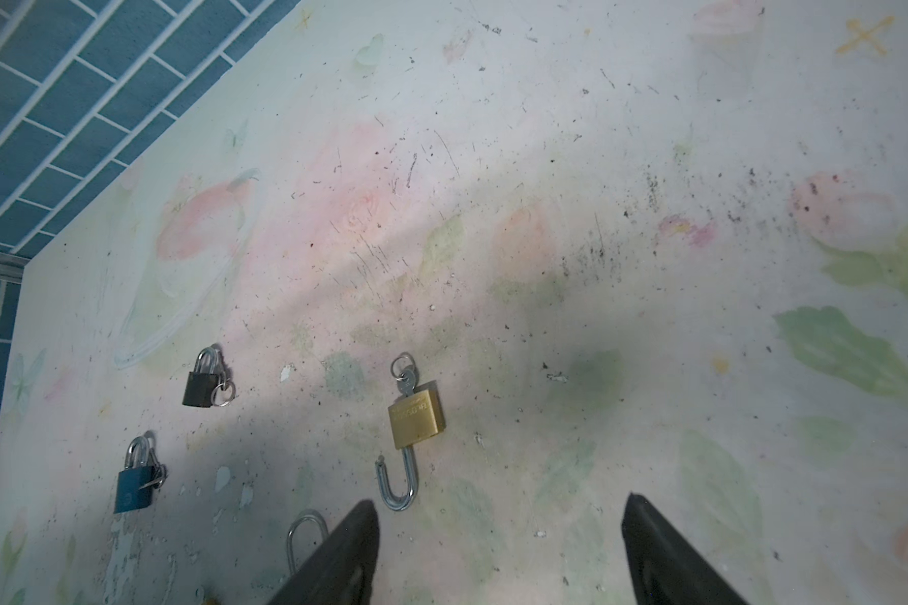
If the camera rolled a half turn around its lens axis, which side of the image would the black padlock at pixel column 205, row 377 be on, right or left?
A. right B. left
A. right
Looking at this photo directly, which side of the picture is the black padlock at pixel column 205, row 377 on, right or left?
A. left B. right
A. left
